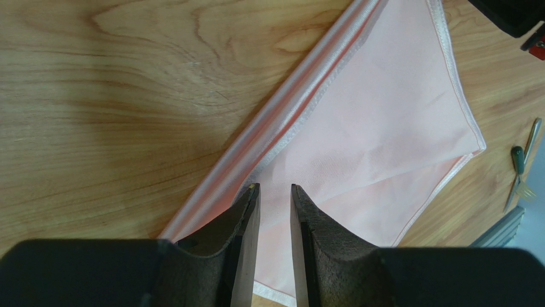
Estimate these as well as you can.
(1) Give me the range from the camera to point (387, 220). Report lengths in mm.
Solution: I'd say 286 mm.
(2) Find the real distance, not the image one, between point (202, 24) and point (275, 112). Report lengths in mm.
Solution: 61 mm
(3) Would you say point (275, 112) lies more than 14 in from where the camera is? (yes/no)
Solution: no
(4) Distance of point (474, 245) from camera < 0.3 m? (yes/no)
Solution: no
